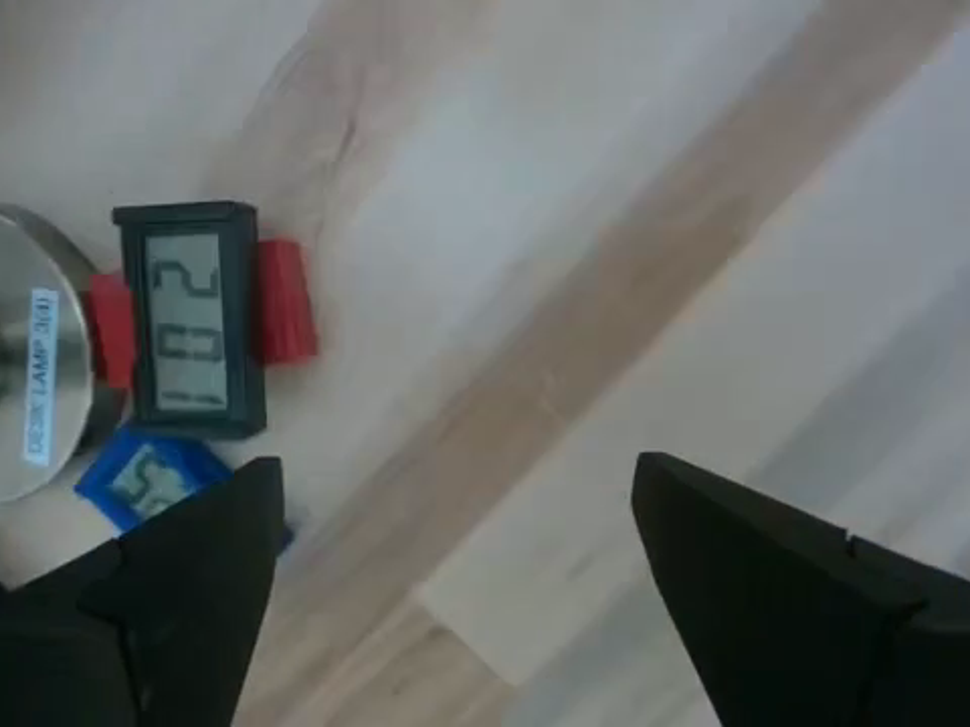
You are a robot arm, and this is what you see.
**Question:** Okay, and how long is the grey display at (186, 309)? A rough figure will do.
**Answer:** 5 cm

**Question:** Compute the depth of the grey display at (186, 309) in camera coordinates. A rough figure will do.
**Answer:** 17 cm

**Question:** The length of the small black clock at (186, 241) is what? A rough figure will do.
**Answer:** 6 cm

**Question:** Depth to the small black clock at (186, 241), please. A rough figure will do.
**Answer:** 17 cm

